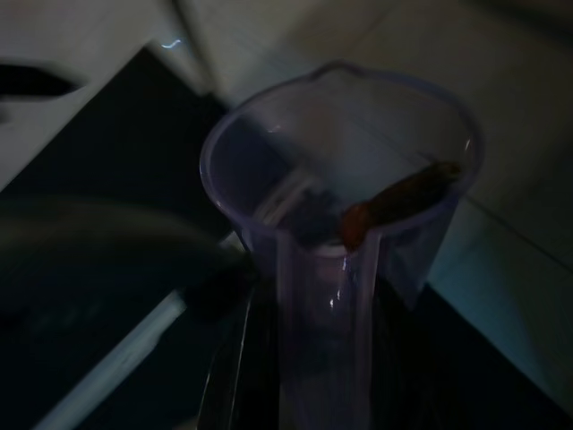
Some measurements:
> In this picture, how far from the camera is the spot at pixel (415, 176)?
157 millimeters
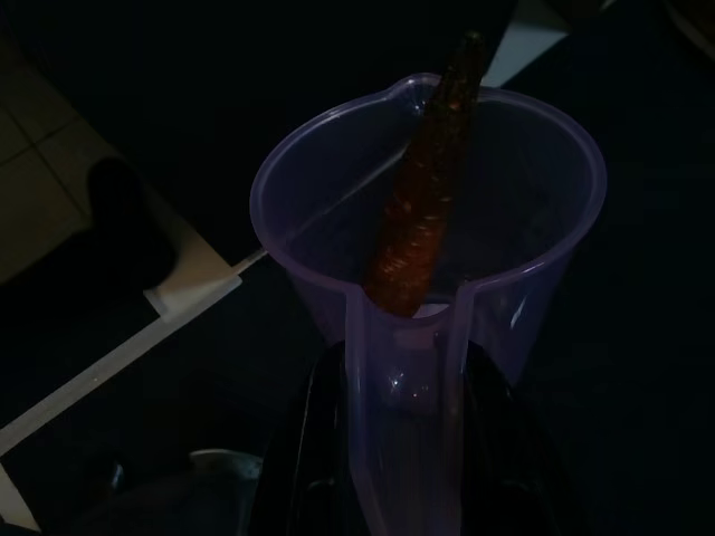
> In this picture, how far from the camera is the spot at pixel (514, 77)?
706 millimeters
